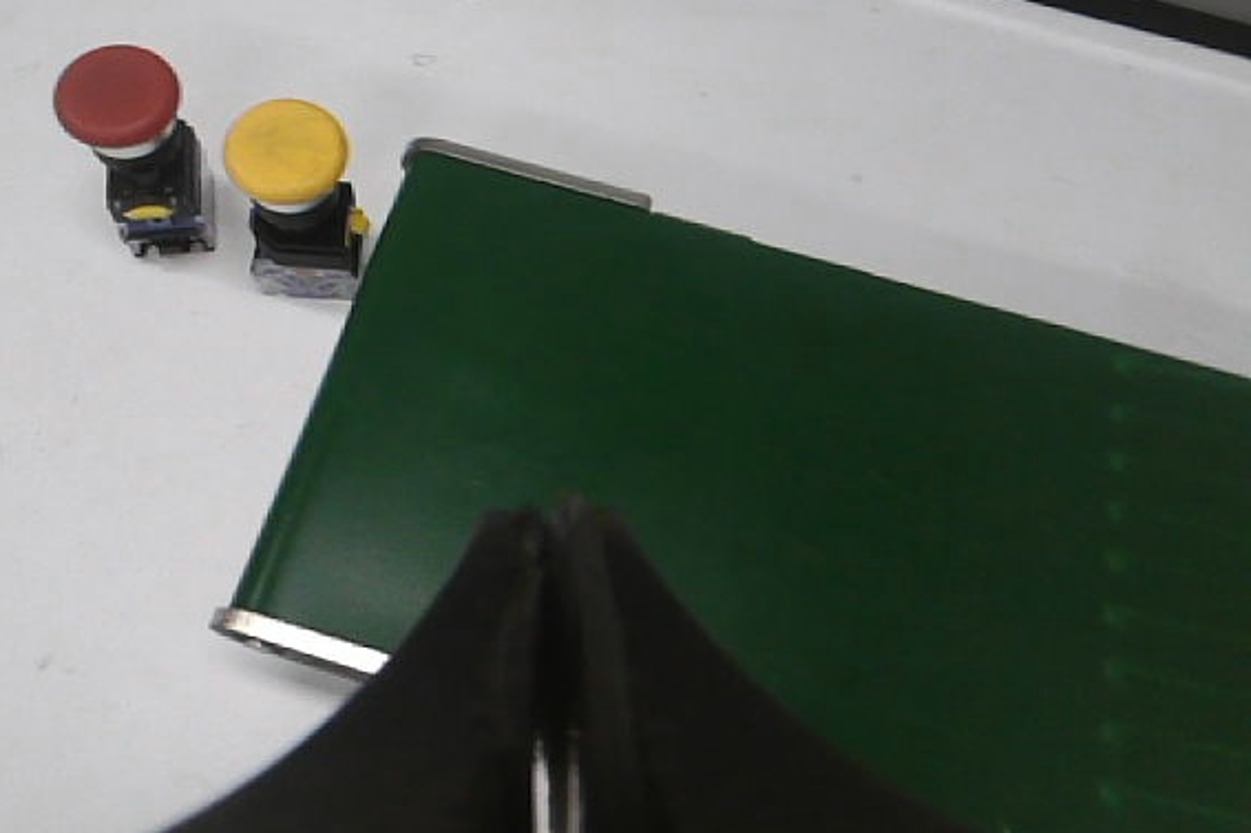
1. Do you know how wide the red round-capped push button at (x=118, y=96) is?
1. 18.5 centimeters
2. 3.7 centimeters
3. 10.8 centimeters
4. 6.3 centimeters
2
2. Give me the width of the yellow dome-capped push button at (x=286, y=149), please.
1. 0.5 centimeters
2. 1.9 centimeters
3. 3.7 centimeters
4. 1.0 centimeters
3
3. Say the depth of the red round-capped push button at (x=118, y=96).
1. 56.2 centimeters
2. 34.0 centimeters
2
